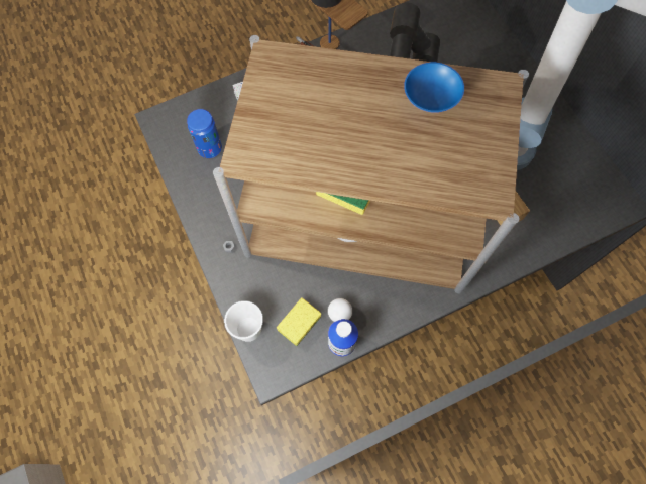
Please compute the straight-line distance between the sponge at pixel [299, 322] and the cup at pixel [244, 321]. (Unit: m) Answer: about 0.13m
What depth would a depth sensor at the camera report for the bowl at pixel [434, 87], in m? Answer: about 1.10m
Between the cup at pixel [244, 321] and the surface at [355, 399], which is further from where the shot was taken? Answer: the surface at [355, 399]
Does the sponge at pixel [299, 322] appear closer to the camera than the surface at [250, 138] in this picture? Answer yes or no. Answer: no
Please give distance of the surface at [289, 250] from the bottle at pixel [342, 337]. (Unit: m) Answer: about 0.29m
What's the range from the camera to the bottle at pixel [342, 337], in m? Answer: about 1.24m
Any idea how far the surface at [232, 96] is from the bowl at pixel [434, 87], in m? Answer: about 0.70m
